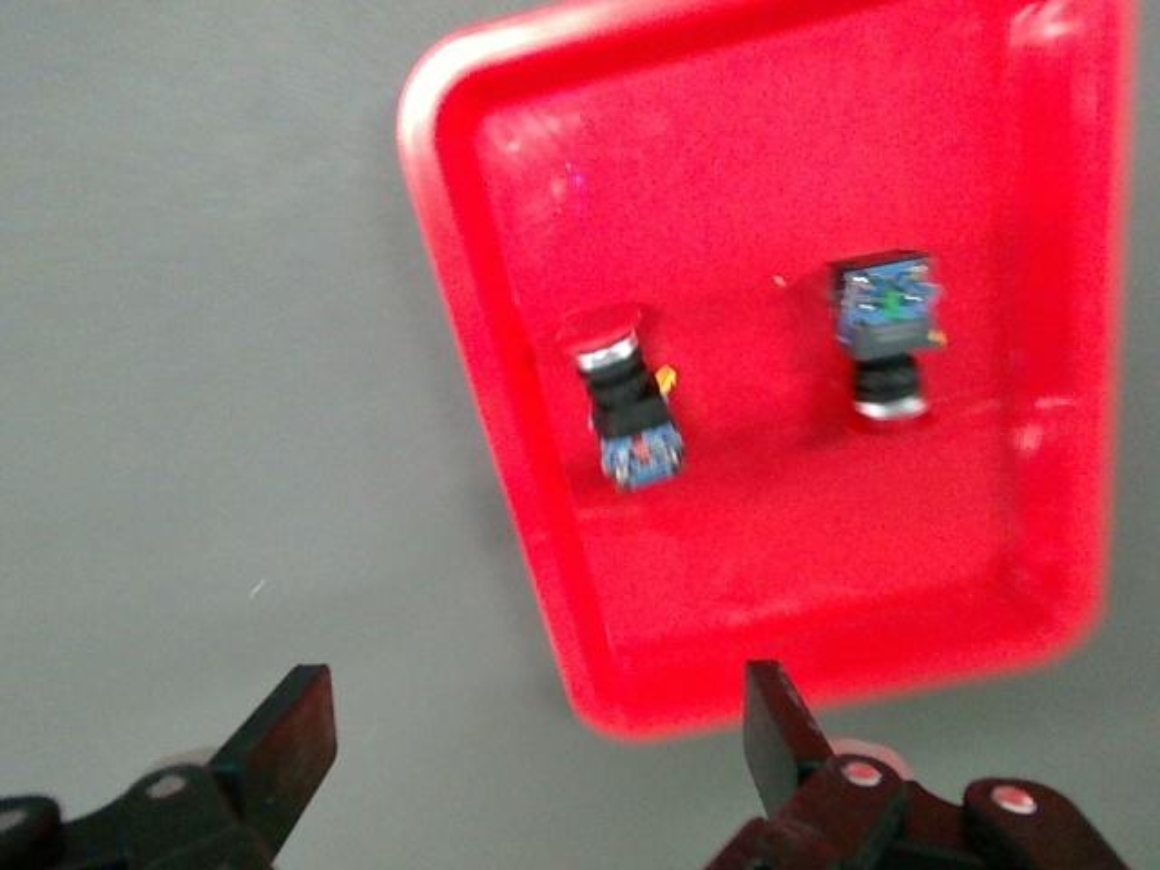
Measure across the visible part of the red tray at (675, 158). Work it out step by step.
True size ≈ 27.0 cm
Edge pixels: (466, 367), (1113, 367)
Size in the image = 1113 − 466 = 647 px
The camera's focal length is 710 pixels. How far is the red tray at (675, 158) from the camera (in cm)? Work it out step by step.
Depth = focal length × true size / size in the image = 710 × 27.0 / 647 = 29.6 cm
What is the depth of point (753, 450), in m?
0.33
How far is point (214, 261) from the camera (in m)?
0.29
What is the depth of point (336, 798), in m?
0.40
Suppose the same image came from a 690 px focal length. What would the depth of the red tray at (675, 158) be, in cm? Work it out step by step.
Depth = focal length × true size / size in the image = 690 × 27.0 / 647 = 28.8 cm
